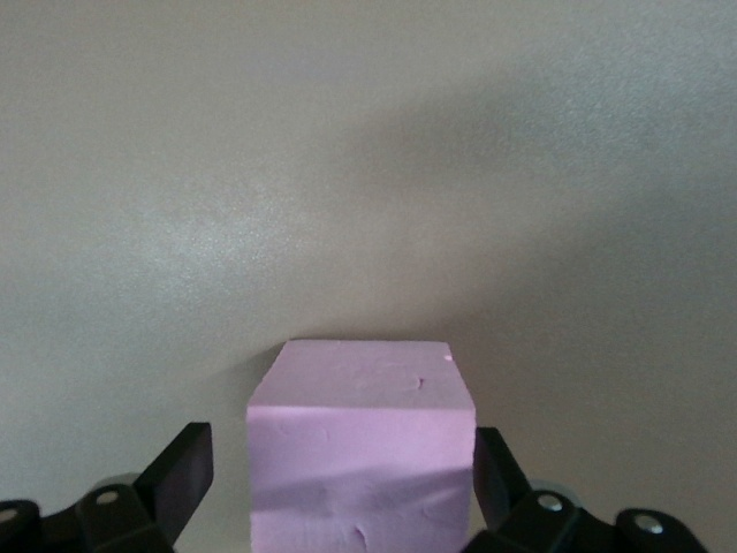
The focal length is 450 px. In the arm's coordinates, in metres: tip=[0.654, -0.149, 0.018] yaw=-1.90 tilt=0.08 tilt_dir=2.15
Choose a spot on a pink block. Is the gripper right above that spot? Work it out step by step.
Pink block: at (362, 426)
Where the gripper would land: (344, 450)
Error right in the image: about 0.011 m
Error up in the image: about 0.027 m
Image right, in the arm's axes = (cos(yaw), sin(yaw)) = (cos(-1.90), sin(-1.90)) = (-0.323, -0.946)
Image up, in the arm's axes = (-sin(yaw), cos(yaw)) = (0.946, -0.323)
Move = error right * image right + error up * image up = 0.011 * (-0.323, -0.946) + 0.027 * (0.946, -0.323) = (0.022, -0.019) m
Goal = tip + move = (0.654, -0.149) + (0.022, -0.019) = (0.676, -0.168) m
Distance to move = sqrt(0.022^2 + (-0.019)^2) = 0.029 m
Lined up (within 0.02 m)? 0.029 >= 0.02, so no
